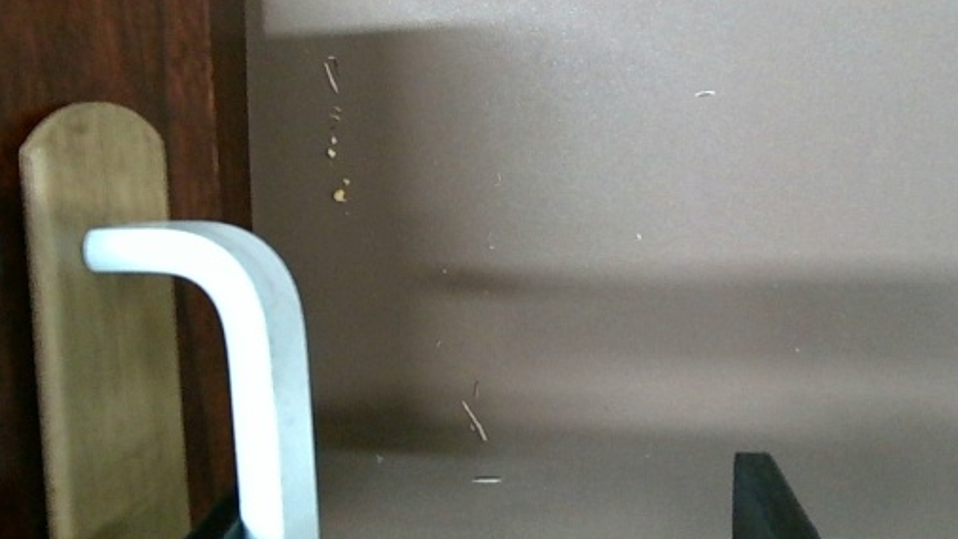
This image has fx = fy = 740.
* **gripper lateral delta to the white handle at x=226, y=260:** 4 cm to the left
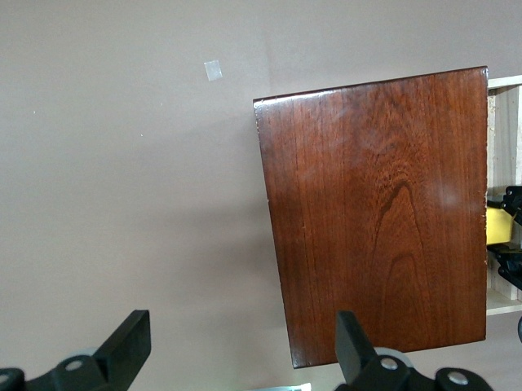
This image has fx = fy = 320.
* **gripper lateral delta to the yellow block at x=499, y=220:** 34 cm to the right
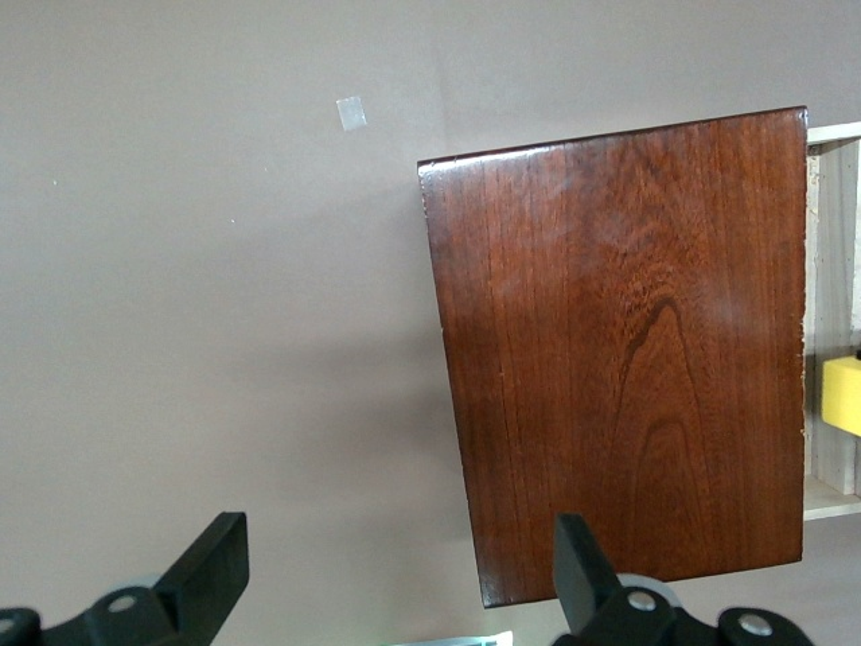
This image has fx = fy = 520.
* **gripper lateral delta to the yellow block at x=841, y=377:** 35 cm to the right
